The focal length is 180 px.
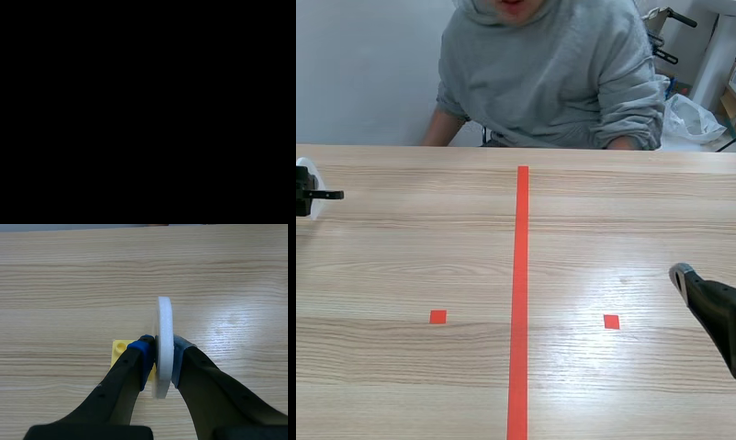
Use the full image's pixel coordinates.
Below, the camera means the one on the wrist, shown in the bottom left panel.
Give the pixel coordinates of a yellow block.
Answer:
[118, 350]

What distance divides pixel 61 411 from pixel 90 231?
0.28m

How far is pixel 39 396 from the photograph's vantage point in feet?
0.63

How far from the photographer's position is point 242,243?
0.853ft

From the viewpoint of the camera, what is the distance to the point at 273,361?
0.19m

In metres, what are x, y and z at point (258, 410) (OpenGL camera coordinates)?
(0.045, -0.030, -0.069)

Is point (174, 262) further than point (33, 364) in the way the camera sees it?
Yes

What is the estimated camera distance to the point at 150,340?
14.6 centimetres

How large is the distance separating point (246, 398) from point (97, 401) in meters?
0.07

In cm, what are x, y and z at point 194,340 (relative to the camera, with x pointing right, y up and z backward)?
(5.6, -0.6, -20.6)

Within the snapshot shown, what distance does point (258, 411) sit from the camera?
6.9 centimetres

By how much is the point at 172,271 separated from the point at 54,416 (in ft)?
0.75

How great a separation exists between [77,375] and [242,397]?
0.563ft

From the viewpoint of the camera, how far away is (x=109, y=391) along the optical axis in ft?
0.28

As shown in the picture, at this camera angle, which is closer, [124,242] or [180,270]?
[180,270]

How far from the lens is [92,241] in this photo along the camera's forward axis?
0.929ft

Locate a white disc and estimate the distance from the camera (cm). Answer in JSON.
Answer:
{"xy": [164, 320], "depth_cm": 12.3}

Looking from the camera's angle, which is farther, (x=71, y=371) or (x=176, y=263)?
(x=176, y=263)

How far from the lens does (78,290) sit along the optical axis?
0.25 m
